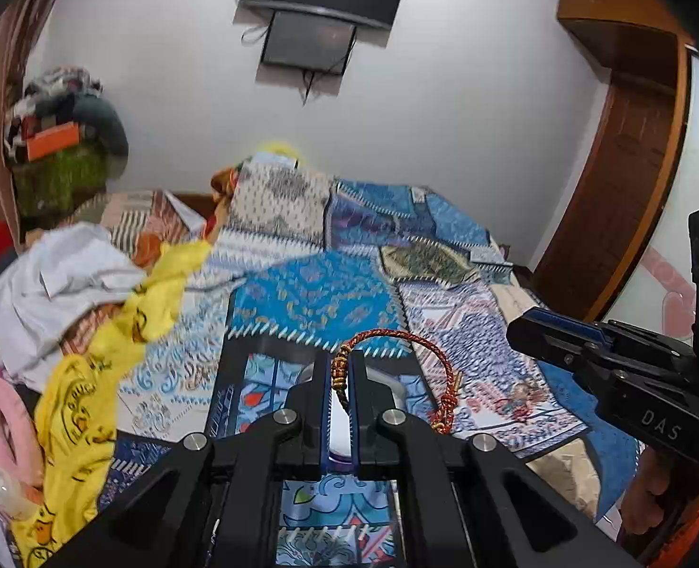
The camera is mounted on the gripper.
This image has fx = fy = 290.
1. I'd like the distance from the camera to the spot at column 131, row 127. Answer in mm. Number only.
1055
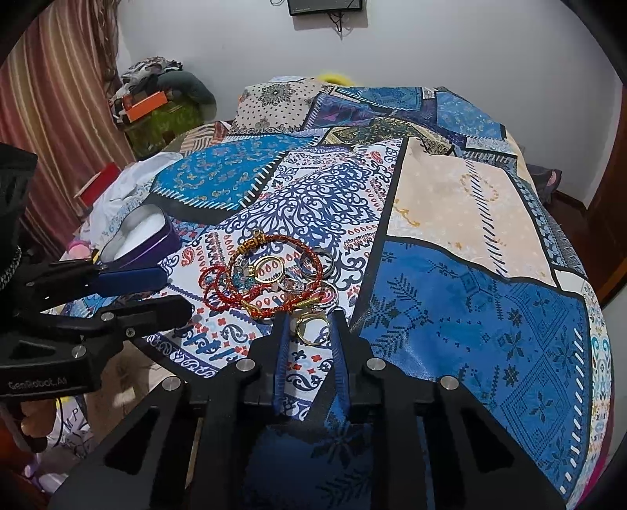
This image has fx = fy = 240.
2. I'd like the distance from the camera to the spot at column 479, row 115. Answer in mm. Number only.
448
